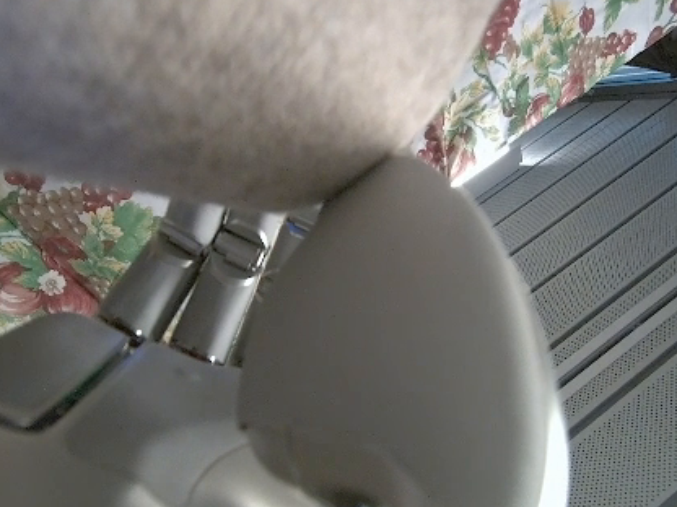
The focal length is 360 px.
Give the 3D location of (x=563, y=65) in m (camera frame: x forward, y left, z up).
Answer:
(0.688, -0.384, 0.298)

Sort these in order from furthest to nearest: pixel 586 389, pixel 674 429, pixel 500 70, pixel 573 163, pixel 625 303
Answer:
1. pixel 573 163
2. pixel 625 303
3. pixel 586 389
4. pixel 674 429
5. pixel 500 70

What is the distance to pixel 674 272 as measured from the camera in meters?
1.260

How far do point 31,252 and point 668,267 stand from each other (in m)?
1.686

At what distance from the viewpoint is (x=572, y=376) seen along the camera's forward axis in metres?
1.093

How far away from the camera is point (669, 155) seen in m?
1.723

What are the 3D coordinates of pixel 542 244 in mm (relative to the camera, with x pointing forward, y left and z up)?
(1564, -818, 28)

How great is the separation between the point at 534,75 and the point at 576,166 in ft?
4.800

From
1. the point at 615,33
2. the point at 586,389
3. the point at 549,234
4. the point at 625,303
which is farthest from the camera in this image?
the point at 549,234

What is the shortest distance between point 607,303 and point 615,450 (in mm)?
478

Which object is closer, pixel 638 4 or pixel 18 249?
pixel 18 249

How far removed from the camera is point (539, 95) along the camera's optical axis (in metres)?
0.692

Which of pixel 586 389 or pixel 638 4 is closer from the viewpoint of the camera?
pixel 638 4

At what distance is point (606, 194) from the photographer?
1665 millimetres

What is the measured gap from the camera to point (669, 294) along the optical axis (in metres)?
1.204

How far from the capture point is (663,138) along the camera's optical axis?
1.828 metres

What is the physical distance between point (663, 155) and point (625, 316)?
3.087 ft

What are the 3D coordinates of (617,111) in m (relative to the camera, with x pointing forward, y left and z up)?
(2.155, -1.483, 0.698)

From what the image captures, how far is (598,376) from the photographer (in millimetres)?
1071

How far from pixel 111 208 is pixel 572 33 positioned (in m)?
0.779

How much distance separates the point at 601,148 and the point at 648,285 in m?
0.942

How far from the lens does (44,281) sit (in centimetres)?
45.0

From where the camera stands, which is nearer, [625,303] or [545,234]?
[625,303]
